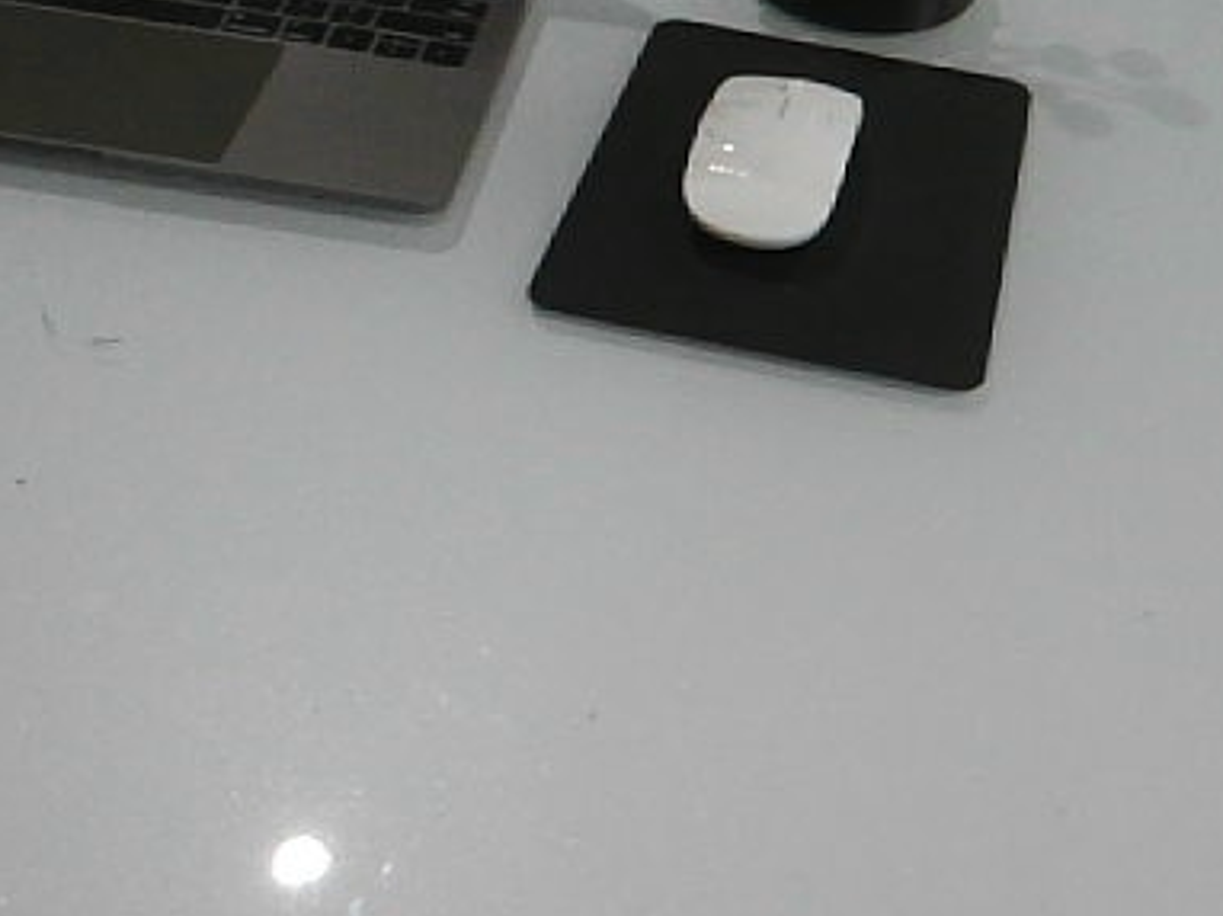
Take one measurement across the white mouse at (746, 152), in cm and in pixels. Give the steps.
True span ≈ 5.8 cm
Edge pixels: (694, 136), (841, 182)
Span in pixels = sqrt((841 - 694)^2 + (182 - 136)^2) = 154 px
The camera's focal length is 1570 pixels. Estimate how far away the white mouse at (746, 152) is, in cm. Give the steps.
Depth = focal length * true span / span in pixels = 1570 * 5.8 / 154 = 59.1 cm
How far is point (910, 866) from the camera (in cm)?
41.9
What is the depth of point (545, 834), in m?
0.417
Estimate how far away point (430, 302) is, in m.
0.555
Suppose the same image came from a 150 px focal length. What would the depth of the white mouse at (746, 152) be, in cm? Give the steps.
Depth = focal length * true span / span in pixels = 150 * 5.8 / 154 = 5.6 cm
